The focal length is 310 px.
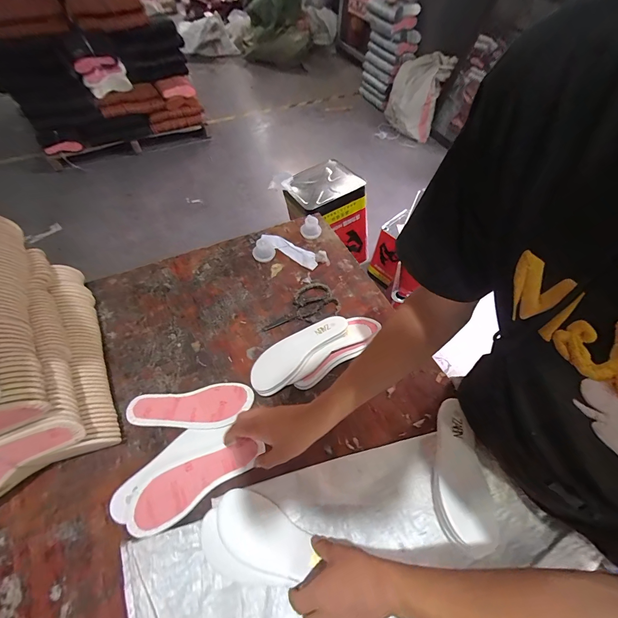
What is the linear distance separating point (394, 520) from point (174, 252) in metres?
1.934

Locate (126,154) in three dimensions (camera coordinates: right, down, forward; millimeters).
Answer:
(-1344, -1134, 2300)

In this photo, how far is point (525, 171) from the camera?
21.7 cm

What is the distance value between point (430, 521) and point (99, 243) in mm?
1922

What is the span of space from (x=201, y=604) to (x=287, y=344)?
1.304 feet

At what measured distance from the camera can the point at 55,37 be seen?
1.741m

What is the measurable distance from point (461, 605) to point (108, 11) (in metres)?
2.947

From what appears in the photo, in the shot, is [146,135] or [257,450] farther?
[146,135]

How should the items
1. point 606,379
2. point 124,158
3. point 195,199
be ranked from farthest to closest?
point 124,158
point 195,199
point 606,379

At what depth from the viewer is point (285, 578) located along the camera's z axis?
0.444 m

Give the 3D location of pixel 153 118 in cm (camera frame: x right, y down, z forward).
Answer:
(-113.9, -139.3, 228.9)

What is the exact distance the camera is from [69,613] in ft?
1.373

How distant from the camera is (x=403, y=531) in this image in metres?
0.489

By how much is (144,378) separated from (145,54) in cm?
251.8

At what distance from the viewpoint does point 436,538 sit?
0.486 m

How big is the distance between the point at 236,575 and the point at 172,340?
41.6 cm

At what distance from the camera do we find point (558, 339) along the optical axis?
23.6 cm

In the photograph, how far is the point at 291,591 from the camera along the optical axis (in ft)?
1.398

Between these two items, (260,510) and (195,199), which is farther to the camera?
(195,199)

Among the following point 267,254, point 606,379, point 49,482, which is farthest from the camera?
point 267,254

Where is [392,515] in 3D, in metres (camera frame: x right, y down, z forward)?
(0.134, 0.330, 0.499)

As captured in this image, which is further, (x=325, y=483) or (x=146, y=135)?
(x=146, y=135)

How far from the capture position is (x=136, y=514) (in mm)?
470
